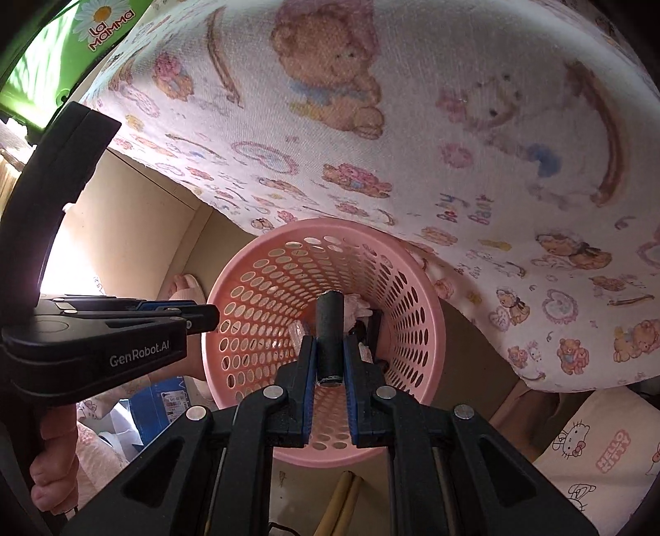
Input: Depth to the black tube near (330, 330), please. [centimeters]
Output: approximately 12.1 cm
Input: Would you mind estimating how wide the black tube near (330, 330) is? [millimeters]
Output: approximately 13 mm
